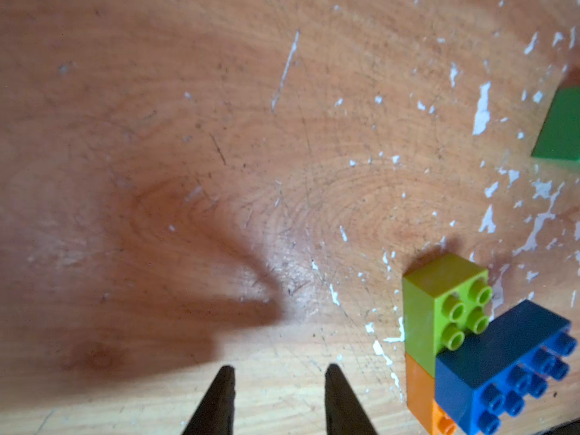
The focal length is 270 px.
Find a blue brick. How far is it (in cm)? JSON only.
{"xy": [502, 363], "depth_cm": 11.9}
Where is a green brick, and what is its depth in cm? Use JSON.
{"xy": [447, 290], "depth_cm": 11.8}
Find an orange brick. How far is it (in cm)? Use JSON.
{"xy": [431, 416], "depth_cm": 14.6}
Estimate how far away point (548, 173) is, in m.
0.15
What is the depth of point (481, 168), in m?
0.13
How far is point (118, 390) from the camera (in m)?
0.09
